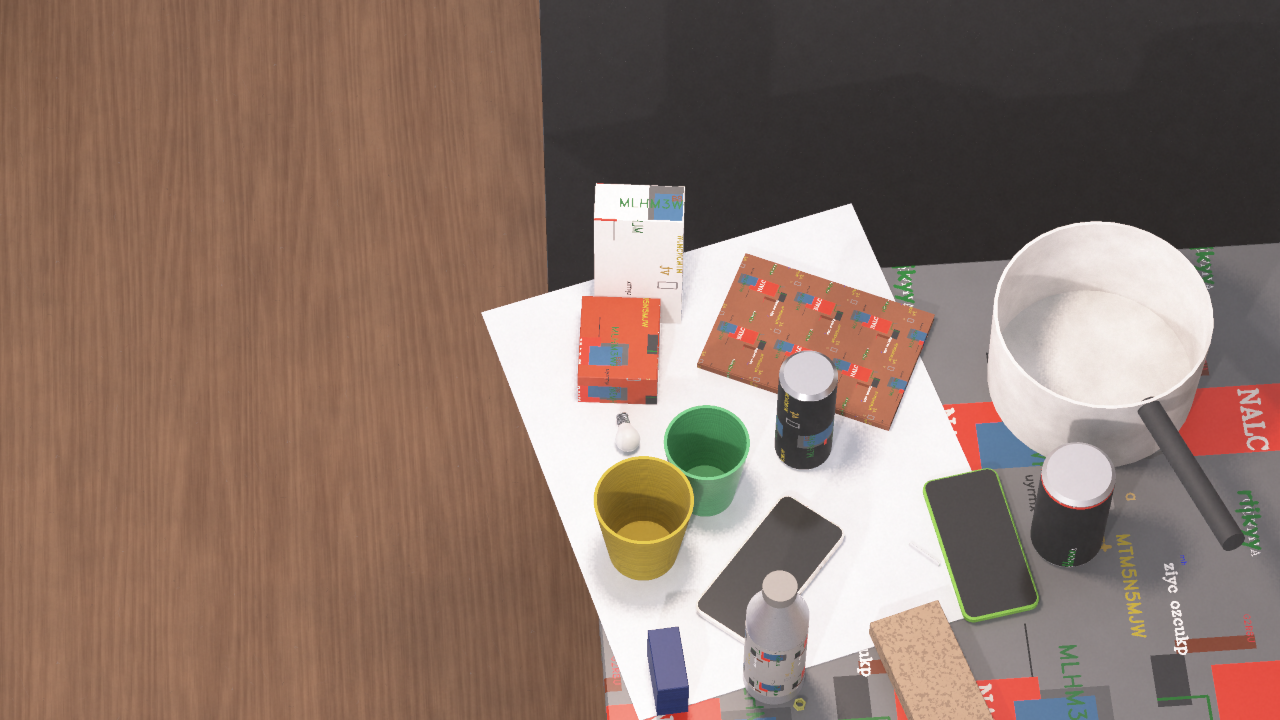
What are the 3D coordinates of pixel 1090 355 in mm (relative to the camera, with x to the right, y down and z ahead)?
(422, -4, 3737)

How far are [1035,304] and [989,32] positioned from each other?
40.4 cm

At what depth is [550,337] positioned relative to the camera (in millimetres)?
3748

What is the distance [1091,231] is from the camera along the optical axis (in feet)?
12.105

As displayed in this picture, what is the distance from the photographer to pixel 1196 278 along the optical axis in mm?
3654

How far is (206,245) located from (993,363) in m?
1.493

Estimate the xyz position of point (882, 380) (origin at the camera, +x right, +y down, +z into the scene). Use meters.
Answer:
(0.226, 0.019, 3.714)

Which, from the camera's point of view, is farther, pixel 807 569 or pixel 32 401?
pixel 32 401

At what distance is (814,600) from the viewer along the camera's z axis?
360.6cm

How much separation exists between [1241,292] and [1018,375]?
0.294m

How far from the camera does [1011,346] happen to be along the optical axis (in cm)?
374.1

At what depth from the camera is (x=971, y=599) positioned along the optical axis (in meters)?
3.598

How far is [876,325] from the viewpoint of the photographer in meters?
3.745

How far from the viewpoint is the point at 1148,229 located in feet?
14.444

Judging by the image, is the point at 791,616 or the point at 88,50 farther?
the point at 88,50

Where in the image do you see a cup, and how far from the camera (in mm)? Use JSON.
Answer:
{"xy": [643, 515], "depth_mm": 3637}

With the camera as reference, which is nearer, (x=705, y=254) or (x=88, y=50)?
(x=705, y=254)

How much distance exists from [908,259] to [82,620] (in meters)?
1.050
